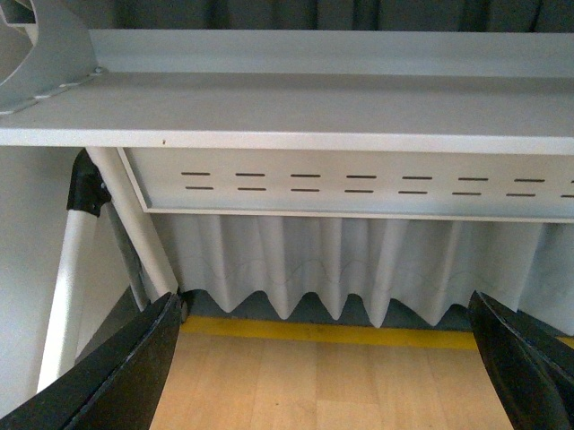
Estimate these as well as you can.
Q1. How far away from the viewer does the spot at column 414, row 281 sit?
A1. 78.8 cm.

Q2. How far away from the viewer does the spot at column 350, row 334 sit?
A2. 77.5 cm.

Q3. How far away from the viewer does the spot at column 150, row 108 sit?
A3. 43.0 cm.

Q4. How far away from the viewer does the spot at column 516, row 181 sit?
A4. 54.7 cm.

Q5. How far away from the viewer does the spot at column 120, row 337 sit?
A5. 7.9 cm.

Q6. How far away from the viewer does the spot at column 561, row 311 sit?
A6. 70.7 cm.

